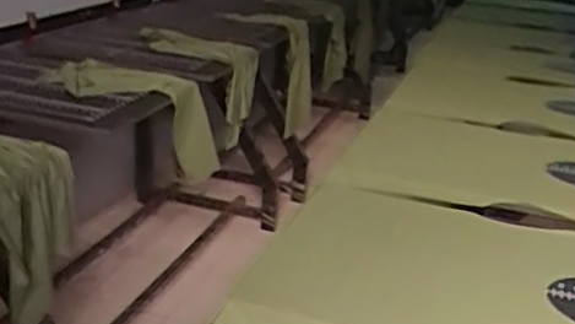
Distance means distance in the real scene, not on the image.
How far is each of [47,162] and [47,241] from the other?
135 millimetres

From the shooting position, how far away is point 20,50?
1.829 meters

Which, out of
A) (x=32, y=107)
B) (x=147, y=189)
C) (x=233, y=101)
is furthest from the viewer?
(x=147, y=189)

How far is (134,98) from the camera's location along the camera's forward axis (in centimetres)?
145.1

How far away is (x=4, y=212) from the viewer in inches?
42.61

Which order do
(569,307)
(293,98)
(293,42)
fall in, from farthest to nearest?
1. (293,98)
2. (293,42)
3. (569,307)

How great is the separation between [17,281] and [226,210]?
1.461 metres

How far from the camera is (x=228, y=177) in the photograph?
2905mm

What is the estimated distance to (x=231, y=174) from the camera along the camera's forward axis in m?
2.884

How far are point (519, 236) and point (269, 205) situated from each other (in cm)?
152.5

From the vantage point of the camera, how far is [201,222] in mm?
2620

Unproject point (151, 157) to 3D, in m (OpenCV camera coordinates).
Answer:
(-0.526, -0.017, 2.708)

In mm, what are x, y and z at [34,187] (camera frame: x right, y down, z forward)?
(-404, 40, 1127)

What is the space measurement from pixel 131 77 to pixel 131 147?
125.8 cm

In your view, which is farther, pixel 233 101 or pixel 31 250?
pixel 233 101

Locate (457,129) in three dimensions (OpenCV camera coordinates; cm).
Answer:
(39.4, -7.5, 159.8)

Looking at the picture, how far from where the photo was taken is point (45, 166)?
1.160 m

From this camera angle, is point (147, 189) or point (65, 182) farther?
point (147, 189)

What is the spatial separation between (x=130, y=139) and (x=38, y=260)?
1.645m

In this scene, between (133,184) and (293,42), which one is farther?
(133,184)

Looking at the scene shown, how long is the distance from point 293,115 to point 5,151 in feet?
4.551

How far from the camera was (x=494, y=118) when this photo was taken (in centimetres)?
147.0

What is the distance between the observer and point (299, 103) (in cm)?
245.5
